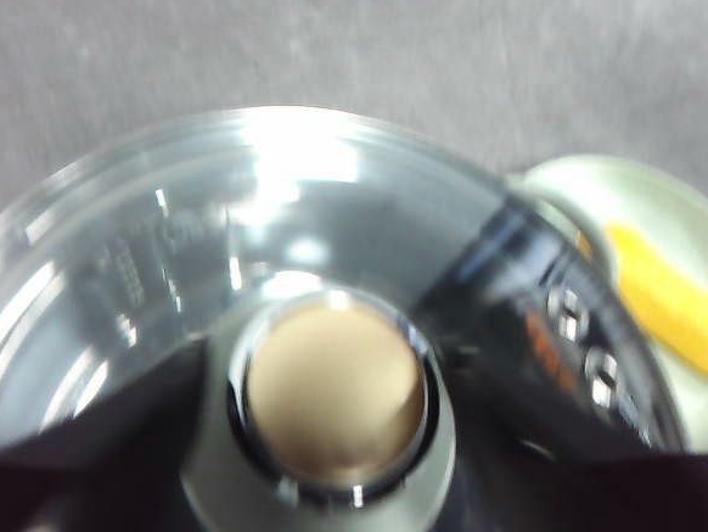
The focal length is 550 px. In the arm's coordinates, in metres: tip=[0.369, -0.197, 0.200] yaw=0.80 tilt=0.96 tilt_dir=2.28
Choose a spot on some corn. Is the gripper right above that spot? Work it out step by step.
Corn: pixel (666, 301)
Going straight down, the gripper lands at: (327, 352)
Gap right in the image ≈ 0.222 m
Gap up in the image ≈ 0.103 m
Image right, in the arm's axes = (cos(yaw), sin(yaw)) = (cos(0.80), sin(0.80)) = (0.697, 0.717)
Image up, in the arm's axes = (-sin(yaw), cos(yaw)) = (-0.717, 0.697)
Move = gap right × image right + gap up × image up = 0.222 × (0.697, 0.717) + 0.103 × (-0.717, 0.697) = (0.081, 0.231) m
Target = tip + move = (0.369, -0.197) + (0.081, 0.231) = (0.450, 0.034) m
Length of the move = √(0.081² + 0.231²) = 0.245 m
Lined up (within 0.02 m)? 0.245 ≥ 0.02, so no
